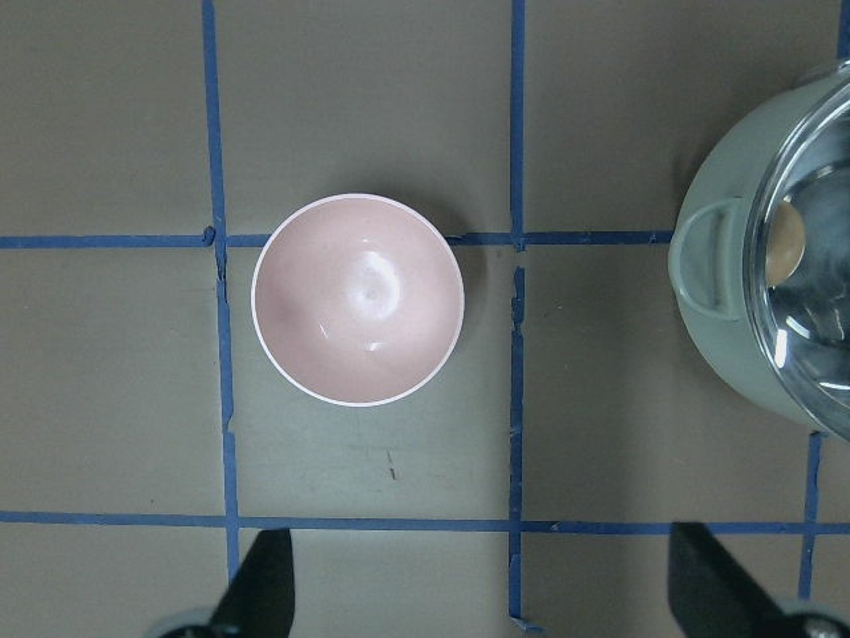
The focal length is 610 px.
**Question:** In photo terms, if a rope tied to the pot near [760, 246] is pulled leftwards, does the pot near [760, 246] move toward the centre or away from the centre?
[1] away from the centre
[2] toward the centre
**Answer:** 2

**Question:** Which of the image's two halves, right or left, should you print if you want the lid near [798, 269] out of the print?
[1] right
[2] left
**Answer:** 2

